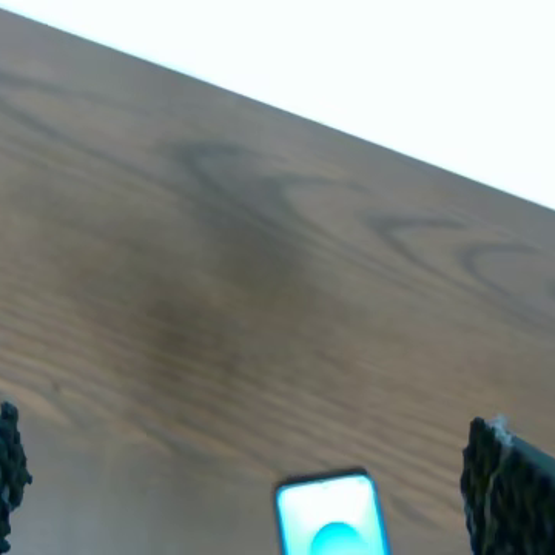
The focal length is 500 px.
Prompt: Tool tip moves 0.09 meters along its heading. Still short of the phone located at 329,509 afterwards?
A) Yes B) No
Response: A

Prompt: My fingers vs the phone located at 329,509: how far apart, left to right?
A) right by 0.056 meters B) left by 0.056 meters
Response: A

Prompt: Seen from my wrist camera, is the phone located at 329,509 above or below my line, and how far?
A) down by 0.227 meters B) up by 0.227 meters
Response: A

